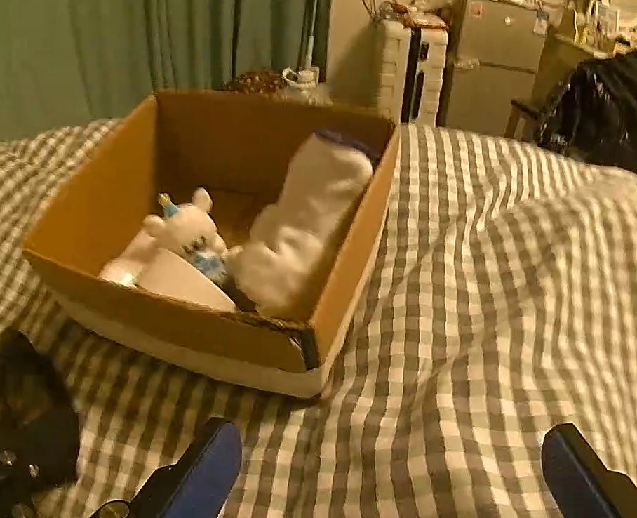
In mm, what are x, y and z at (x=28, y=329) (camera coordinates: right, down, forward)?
(-244, 49, 297)

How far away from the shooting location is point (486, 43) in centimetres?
159.4

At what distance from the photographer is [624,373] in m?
0.248

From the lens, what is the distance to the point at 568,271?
281 mm

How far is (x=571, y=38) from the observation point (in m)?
1.657

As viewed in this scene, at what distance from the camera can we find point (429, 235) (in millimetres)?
362

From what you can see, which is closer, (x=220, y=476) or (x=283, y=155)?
(x=220, y=476)

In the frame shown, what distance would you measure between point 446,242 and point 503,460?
18.7 centimetres

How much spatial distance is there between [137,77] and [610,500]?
2.308 meters

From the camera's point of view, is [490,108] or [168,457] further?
[490,108]

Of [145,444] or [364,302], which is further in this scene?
[364,302]

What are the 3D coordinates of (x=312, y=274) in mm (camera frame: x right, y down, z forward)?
(-4, 9, 258)

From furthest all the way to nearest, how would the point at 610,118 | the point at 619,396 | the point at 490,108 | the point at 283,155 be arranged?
the point at 490,108, the point at 610,118, the point at 283,155, the point at 619,396

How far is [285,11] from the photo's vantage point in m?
1.975

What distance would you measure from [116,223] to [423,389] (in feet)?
0.920

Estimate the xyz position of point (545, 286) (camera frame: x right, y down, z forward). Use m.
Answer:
(0.155, 0.017, 0.268)

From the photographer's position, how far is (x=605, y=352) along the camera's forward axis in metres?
0.256

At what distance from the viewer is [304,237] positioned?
0.264 metres

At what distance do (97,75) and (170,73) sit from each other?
2.126 ft

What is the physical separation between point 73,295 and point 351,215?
7.60 inches

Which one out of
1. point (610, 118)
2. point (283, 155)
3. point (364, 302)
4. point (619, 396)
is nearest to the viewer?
point (619, 396)

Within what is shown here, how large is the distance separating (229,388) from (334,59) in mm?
2084

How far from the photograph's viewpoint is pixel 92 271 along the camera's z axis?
32.3 cm
